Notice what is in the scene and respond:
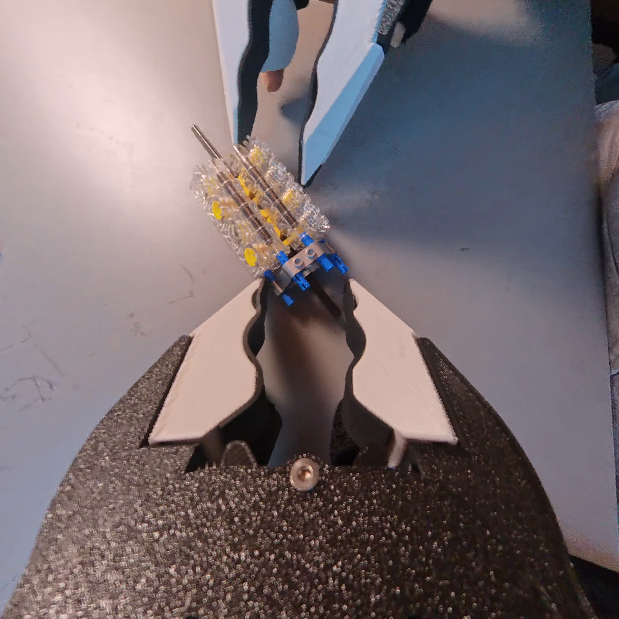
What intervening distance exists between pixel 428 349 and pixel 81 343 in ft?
0.581

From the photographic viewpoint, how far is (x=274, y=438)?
0.142 meters

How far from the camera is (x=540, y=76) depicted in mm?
188

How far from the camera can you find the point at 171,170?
16.4 centimetres

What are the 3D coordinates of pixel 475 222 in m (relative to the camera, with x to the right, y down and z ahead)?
(0.107, -0.056, 0.168)

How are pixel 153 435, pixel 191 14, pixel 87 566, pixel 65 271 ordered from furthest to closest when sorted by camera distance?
pixel 191 14
pixel 65 271
pixel 153 435
pixel 87 566

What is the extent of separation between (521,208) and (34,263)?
30.2 centimetres

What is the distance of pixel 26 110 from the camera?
0.165m

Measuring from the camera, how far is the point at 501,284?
0.531ft

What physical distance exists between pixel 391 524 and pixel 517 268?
17.8cm

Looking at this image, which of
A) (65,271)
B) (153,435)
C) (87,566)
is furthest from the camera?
(65,271)

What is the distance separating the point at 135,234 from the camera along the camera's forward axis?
6.15 inches

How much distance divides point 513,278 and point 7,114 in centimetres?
33.5

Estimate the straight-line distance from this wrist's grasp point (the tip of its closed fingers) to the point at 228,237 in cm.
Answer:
5.6

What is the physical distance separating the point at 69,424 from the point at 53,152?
0.163m

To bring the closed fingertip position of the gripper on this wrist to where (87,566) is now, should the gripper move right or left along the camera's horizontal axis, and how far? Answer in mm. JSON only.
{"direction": "left", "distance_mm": 36}

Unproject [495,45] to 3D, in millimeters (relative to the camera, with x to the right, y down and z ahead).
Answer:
(137, -193, 190)

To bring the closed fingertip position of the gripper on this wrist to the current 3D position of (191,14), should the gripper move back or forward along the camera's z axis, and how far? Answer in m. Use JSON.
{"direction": "forward", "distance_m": 0.030}

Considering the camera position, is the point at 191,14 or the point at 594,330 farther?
the point at 191,14

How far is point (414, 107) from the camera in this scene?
18.0 cm

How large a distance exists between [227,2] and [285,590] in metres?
0.195

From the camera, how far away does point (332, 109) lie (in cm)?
12.2

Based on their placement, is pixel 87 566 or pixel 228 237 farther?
pixel 228 237

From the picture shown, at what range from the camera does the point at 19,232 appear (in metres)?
0.153

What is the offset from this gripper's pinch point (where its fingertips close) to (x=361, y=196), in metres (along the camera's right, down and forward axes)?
(0.034, -0.058, 0.015)

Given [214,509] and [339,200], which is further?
[339,200]

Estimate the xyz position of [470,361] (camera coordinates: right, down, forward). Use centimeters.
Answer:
(9.5, 3.1, 15.4)
